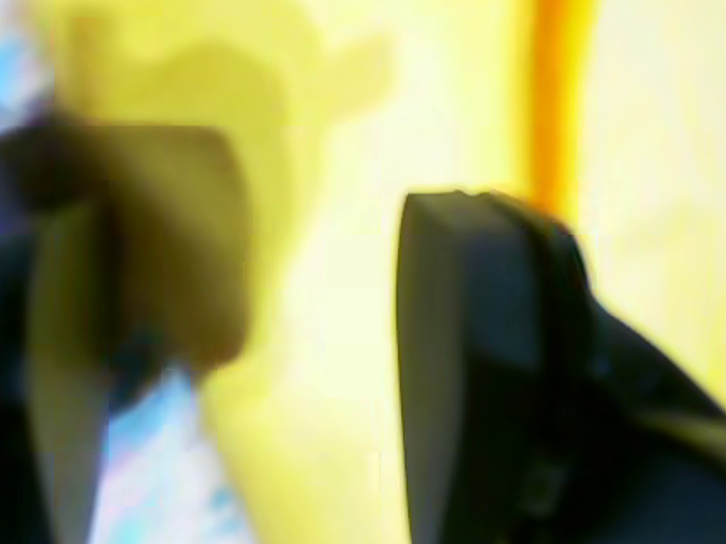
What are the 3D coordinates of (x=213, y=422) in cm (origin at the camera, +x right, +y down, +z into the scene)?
(-2.5, 2.5, 14.8)

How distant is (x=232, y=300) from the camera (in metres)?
0.147

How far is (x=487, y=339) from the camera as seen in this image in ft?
0.283

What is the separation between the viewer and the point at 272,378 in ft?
0.519

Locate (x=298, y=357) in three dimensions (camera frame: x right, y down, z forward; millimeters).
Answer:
(-12, 15, 163)

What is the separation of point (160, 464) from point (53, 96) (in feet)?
0.193

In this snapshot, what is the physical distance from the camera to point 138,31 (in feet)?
0.404

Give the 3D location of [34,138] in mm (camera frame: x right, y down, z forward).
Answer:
(-41, -17, 113)

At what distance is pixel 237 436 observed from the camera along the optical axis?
0.504ft

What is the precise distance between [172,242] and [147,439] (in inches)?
1.19

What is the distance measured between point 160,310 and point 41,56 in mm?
40

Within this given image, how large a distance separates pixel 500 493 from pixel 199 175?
2.74 inches

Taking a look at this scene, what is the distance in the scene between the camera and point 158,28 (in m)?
0.126

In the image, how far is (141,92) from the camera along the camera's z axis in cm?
12.5

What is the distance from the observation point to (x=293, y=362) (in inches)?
6.37

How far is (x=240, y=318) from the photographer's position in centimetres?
14.9

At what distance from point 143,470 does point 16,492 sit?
0.173 feet
